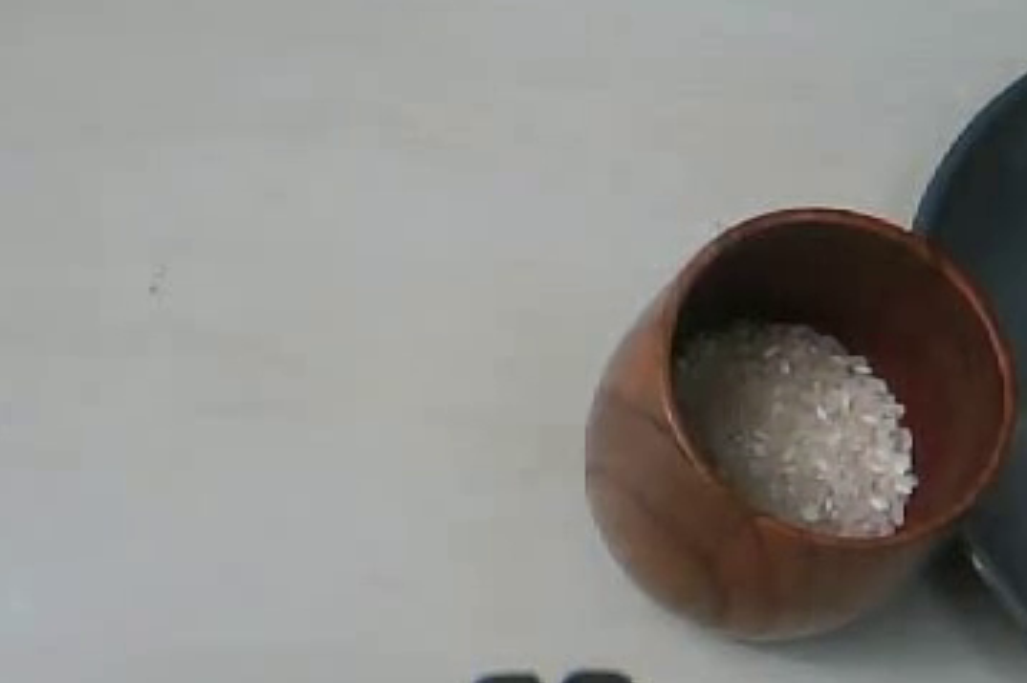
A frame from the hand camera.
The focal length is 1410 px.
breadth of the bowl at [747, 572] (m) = 0.09
